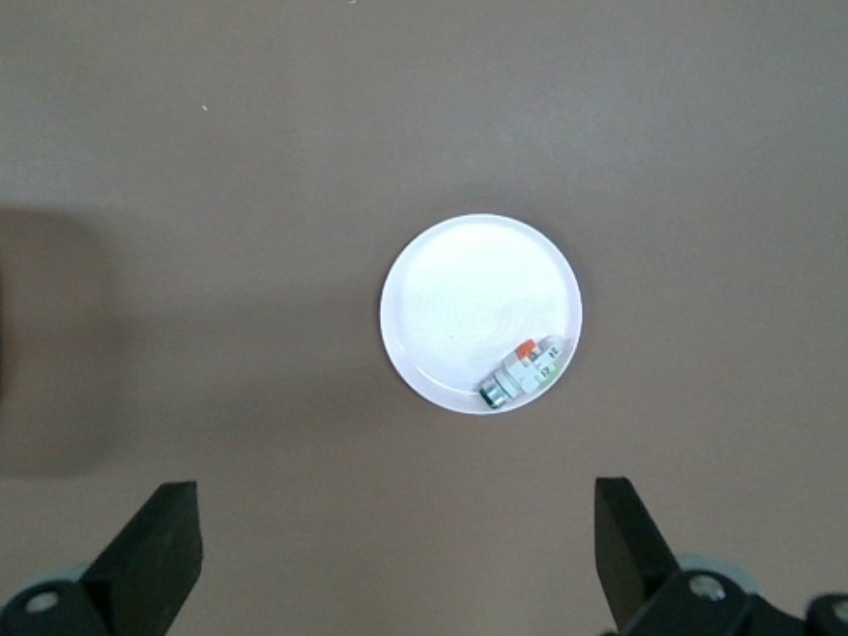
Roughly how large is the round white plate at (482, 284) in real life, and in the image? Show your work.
Physical size ≈ 18.3 cm
Edge pixels: (481, 214), (481, 414)
Size in pixels = 414 - 214 = 200 px
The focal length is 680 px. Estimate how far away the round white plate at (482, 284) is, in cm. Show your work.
Depth = focal length · physical size / size in pixels = 680 · 18.3 / 200 = 62.2 cm
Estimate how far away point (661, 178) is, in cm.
62.0
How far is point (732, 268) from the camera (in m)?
0.626
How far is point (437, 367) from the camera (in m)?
0.630
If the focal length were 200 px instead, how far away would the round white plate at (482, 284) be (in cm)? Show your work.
Depth = focal length · physical size / size in pixels = 200 · 18.3 / 200 = 18.3 cm
